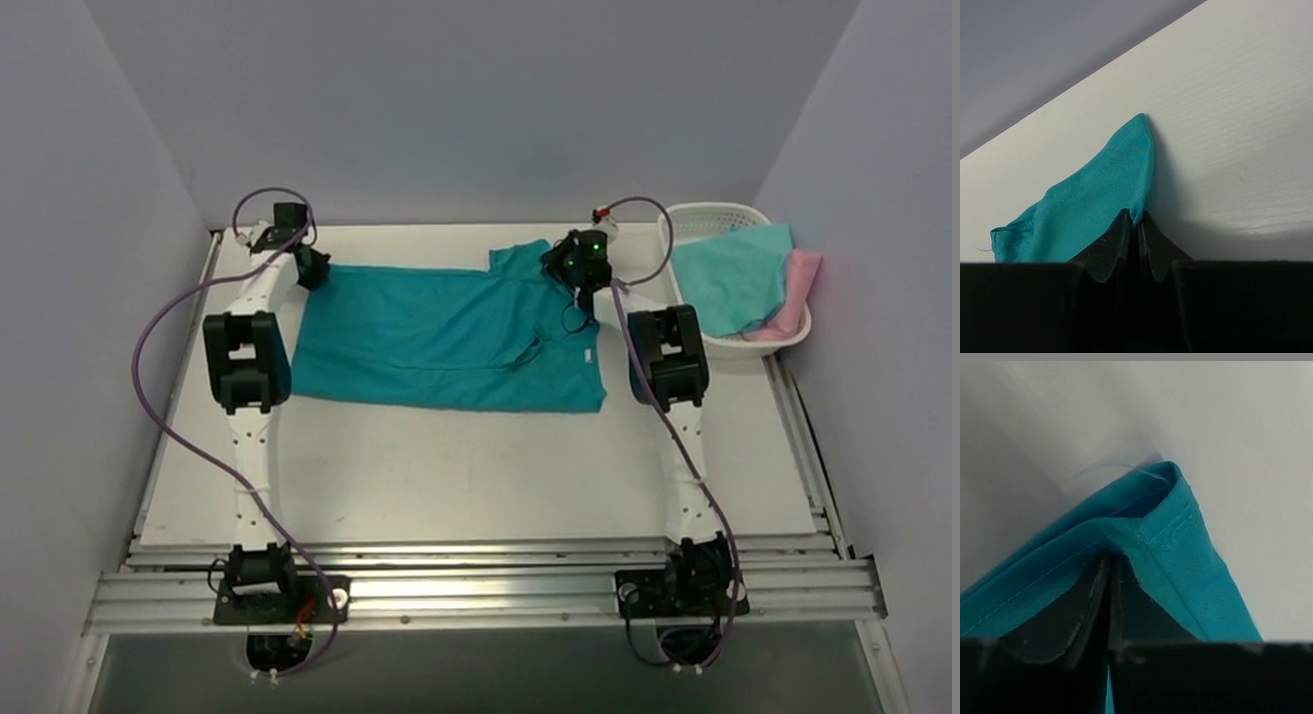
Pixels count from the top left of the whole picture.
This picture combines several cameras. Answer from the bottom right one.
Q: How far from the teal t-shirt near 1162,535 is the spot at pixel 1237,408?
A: As the crow flies, the spot at pixel 1237,408 to the teal t-shirt near 1162,535 is 55mm.
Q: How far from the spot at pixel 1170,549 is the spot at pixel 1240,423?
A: As the crow flies, the spot at pixel 1240,423 to the spot at pixel 1170,549 is 55mm.
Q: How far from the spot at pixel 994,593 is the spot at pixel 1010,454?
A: As the crow flies, the spot at pixel 1010,454 to the spot at pixel 994,593 is 45mm.
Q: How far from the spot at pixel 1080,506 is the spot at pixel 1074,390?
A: As the crow flies, the spot at pixel 1074,390 to the spot at pixel 1080,506 is 37mm.
